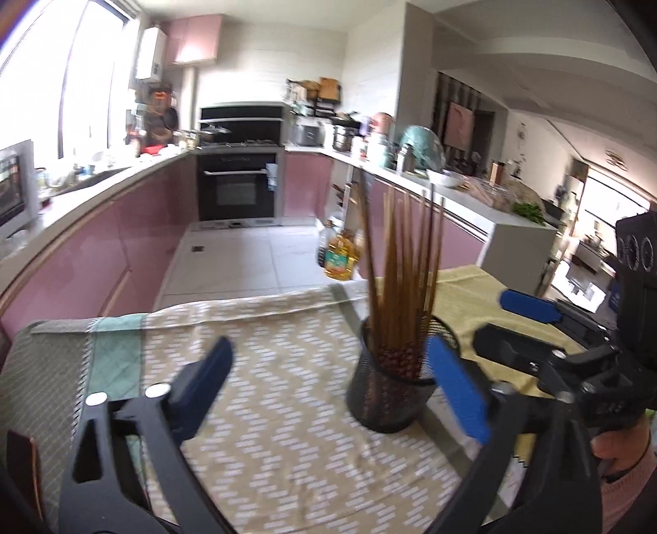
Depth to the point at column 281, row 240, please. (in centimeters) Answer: 219.5 cm
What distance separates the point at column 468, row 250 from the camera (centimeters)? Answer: 74.5 cm
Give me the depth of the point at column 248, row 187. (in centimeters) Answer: 215.2 cm
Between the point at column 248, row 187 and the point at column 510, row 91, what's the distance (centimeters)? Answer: 401.1 cm
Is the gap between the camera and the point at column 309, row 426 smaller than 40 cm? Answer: Yes
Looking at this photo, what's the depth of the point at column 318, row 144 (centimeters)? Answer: 228.9 cm
